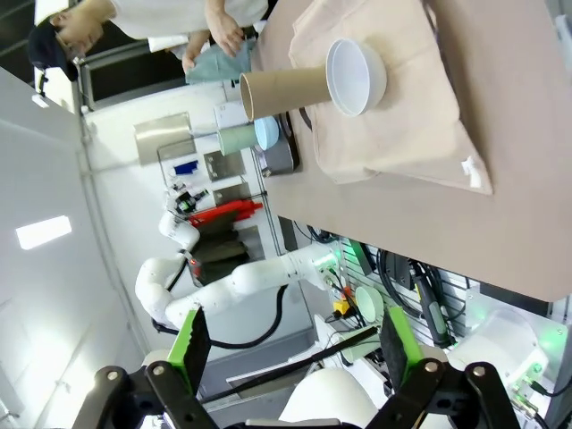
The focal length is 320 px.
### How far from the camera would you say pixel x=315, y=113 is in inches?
25.2 inches

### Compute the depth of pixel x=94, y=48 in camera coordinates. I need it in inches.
139.2 inches

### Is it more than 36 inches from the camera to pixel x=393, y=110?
No

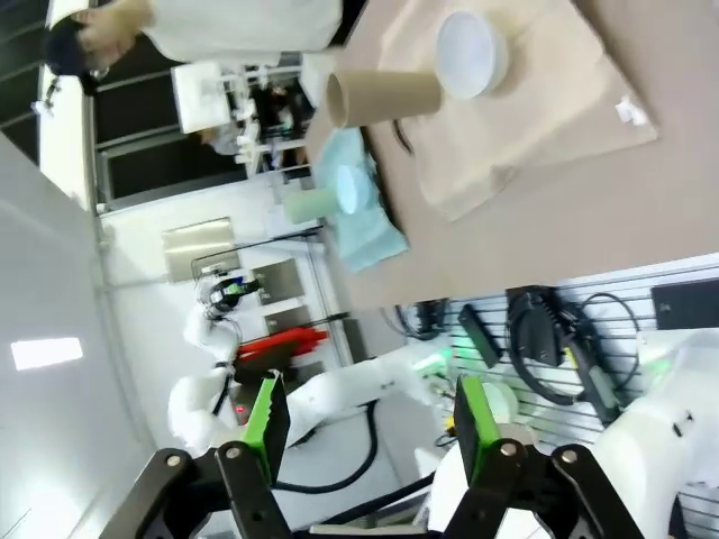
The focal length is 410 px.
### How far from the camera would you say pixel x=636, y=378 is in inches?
20.6 inches

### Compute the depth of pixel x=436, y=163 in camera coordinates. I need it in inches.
24.6 inches

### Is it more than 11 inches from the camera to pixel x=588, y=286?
Yes

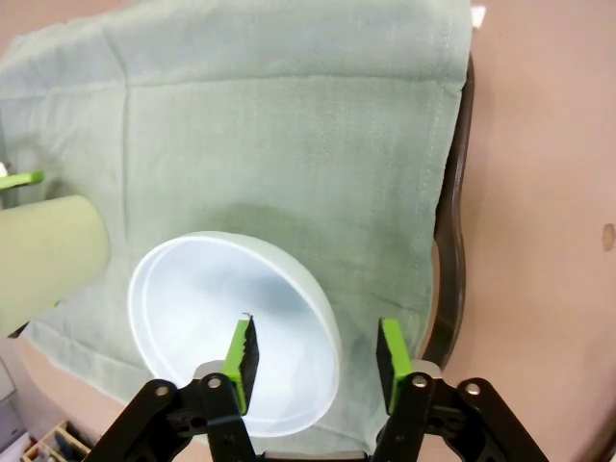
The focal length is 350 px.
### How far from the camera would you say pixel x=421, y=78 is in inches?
5.4 inches

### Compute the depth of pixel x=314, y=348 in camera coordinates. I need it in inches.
6.4 inches

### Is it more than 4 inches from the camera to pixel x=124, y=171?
Yes

